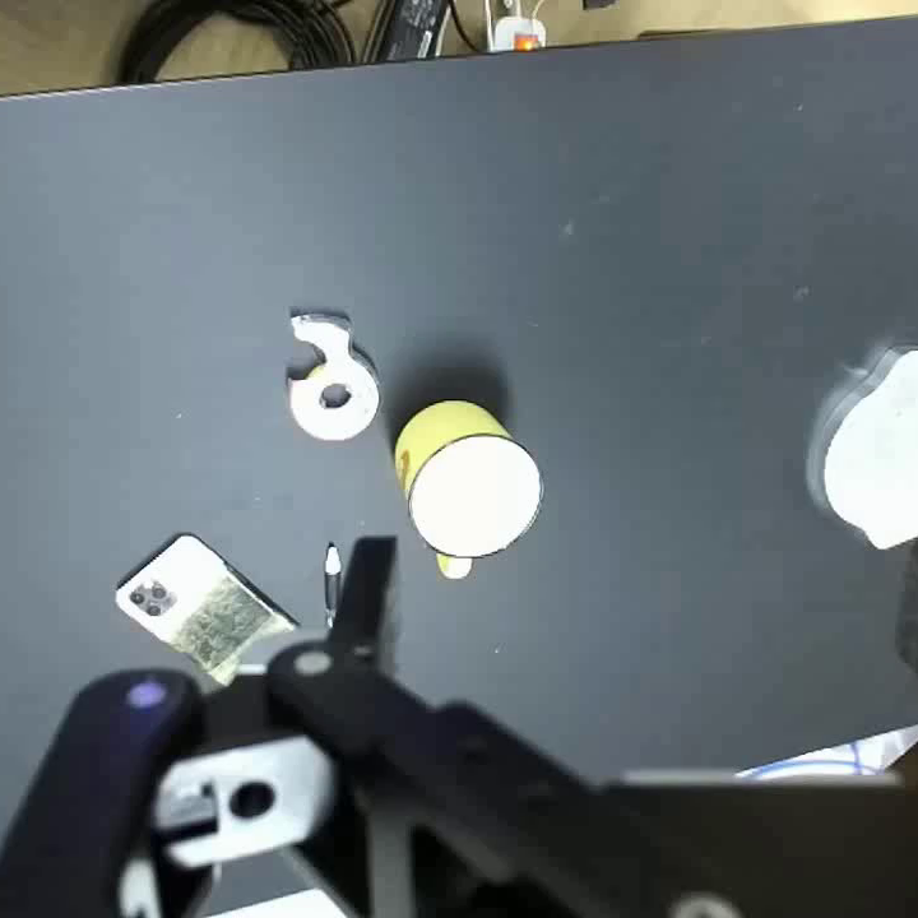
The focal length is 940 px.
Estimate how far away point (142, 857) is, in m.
0.09
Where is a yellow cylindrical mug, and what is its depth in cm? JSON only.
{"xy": [468, 473], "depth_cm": 63.3}
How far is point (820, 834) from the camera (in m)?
0.09
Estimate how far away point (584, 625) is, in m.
0.83
